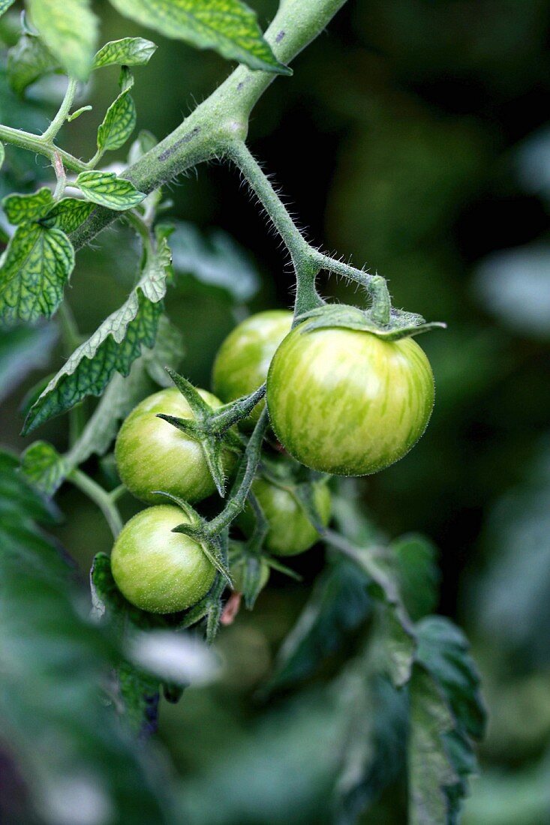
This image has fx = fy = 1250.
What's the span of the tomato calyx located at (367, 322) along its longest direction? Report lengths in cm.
About 3.4cm, I think.
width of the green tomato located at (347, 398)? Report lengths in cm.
My estimate is 3.7cm.
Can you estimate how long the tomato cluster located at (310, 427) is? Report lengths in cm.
I'd guess 9.0cm.
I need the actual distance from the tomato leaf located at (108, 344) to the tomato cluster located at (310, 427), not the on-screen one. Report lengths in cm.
Just about 6.3cm.
